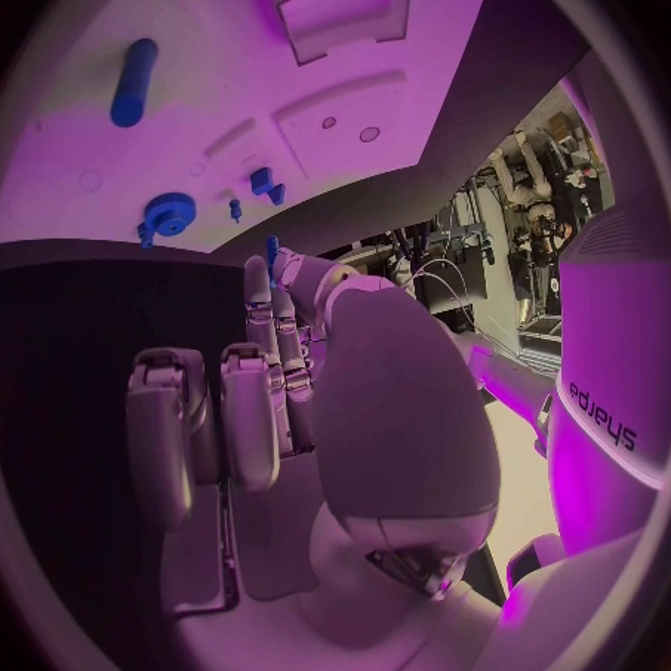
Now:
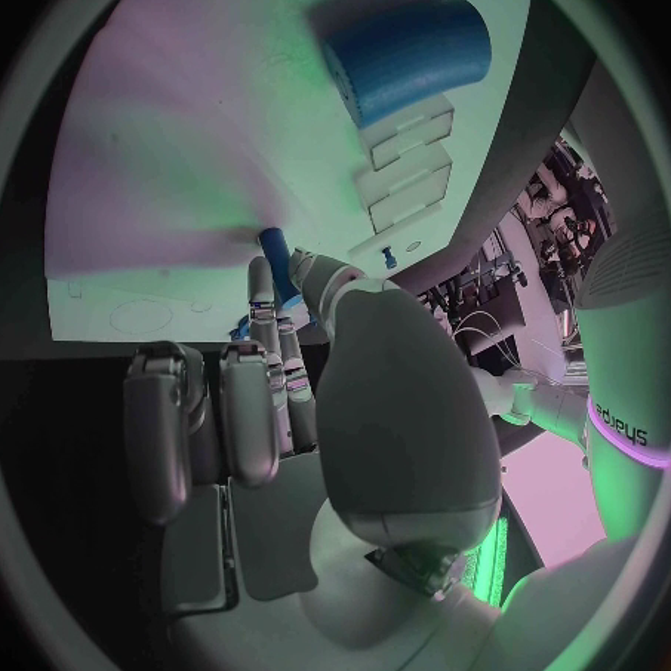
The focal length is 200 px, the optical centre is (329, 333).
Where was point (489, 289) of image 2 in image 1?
[457, 254]
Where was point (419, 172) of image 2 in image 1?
out of view
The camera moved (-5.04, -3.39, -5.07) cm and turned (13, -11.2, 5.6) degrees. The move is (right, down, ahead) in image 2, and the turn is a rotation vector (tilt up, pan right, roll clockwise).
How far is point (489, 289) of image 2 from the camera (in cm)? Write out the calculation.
Match in image 1: (457, 254)
Lens distortion: too large to triangulate
Estimated depth ≈ 118.9 cm
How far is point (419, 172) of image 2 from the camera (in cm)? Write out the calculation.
Match in image 1: out of view, so can't triangulate
Estimated depth ≈ 11.0 cm
